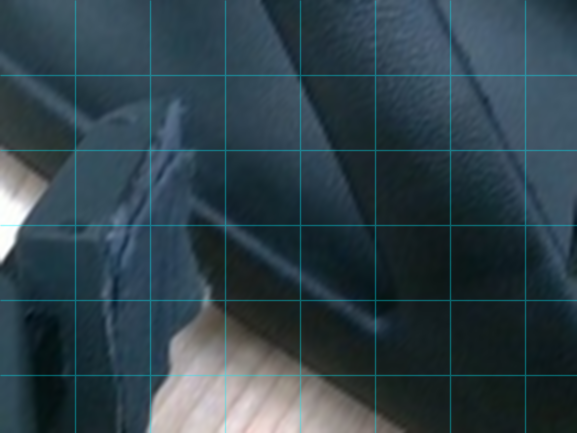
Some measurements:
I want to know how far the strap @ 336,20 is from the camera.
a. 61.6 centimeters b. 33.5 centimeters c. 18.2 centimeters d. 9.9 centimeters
d. 9.9 centimeters
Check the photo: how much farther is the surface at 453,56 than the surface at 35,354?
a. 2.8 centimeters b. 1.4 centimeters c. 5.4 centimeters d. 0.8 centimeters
a. 2.8 centimeters
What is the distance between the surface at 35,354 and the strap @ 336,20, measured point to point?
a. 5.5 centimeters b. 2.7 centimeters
a. 5.5 centimeters
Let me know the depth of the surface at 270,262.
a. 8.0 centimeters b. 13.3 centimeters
b. 13.3 centimeters
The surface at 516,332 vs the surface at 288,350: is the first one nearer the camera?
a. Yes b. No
a. Yes
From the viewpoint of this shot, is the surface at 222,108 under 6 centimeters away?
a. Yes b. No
b. No
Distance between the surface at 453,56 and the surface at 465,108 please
0.7 centimeters
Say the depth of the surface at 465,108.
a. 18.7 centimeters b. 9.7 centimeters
b. 9.7 centimeters
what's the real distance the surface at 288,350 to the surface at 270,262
2.1 centimeters
